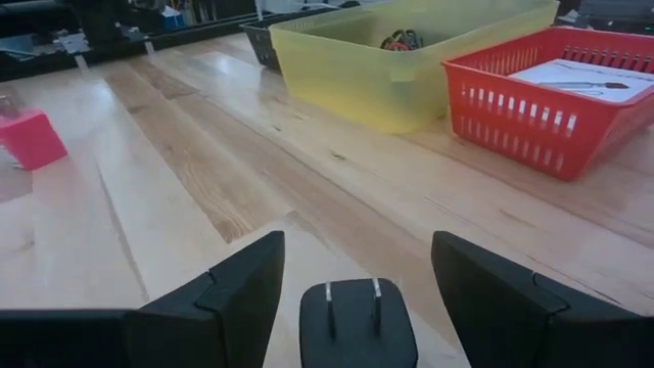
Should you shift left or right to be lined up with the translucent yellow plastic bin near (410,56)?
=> right
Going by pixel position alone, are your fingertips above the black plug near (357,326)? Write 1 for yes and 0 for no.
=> 1.
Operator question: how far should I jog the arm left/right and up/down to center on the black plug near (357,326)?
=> Go 0.1 in to the left and 0.5 in down.
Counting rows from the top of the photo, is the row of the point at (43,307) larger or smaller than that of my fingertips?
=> The row number is larger for the point at (43,307).
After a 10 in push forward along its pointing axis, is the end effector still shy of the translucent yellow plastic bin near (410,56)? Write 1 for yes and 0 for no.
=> 0
